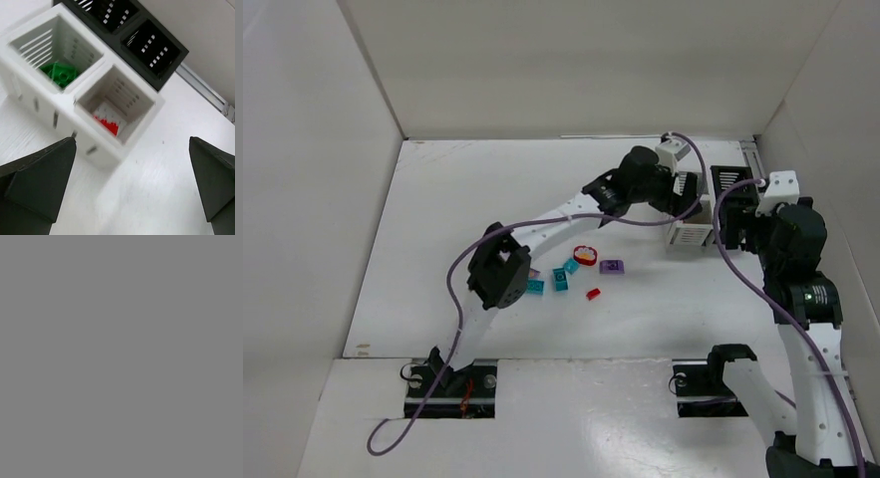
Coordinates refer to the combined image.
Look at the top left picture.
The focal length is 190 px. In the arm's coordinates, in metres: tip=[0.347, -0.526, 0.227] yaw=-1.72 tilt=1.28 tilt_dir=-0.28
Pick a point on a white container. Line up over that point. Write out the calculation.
White container: at (34, 98)
Going straight down, the gripper lands at: (86, 169)
Error right in the image ~ -0.085 m
Error up in the image ~ 0.068 m
Image right, in the arm's axes = (cos(yaw), sin(yaw)) = (cos(-1.72), sin(-1.72)) = (-0.149, -0.989)
Image up, in the arm's axes = (-sin(yaw), cos(yaw)) = (0.989, -0.149)
Move = error right * image right + error up * image up = -0.085 * (-0.149, -0.989) + 0.068 * (0.989, -0.149) = (0.080, 0.074) m
New position = tip + move = (0.347, -0.526) + (0.080, 0.074) = (0.427, -0.452) m
Length of the move = sqrt(0.080**2 + 0.074**2) = 0.109 m
Lined up before moving (within 0.02 m)? 0.109 >= 0.02, so no
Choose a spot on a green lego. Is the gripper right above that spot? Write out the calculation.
Green lego: at (59, 73)
Going straight down, the gripper lands at: (86, 169)
Error right in the image ~ -0.063 m
Error up in the image ~ 0.126 m
Image right, in the arm's axes = (cos(yaw), sin(yaw)) = (cos(-1.72), sin(-1.72)) = (-0.149, -0.989)
Image up, in the arm's axes = (-sin(yaw), cos(yaw)) = (0.989, -0.149)
Move = error right * image right + error up * image up = -0.063 * (-0.149, -0.989) + 0.126 * (0.989, -0.149) = (0.134, 0.044) m
New position = tip + move = (0.347, -0.526) + (0.134, 0.044) = (0.481, -0.482) m
Length of the move = sqrt(0.134**2 + 0.044**2) = 0.141 m
Lined up (within 0.02 m)? 0.141 >= 0.02, so no
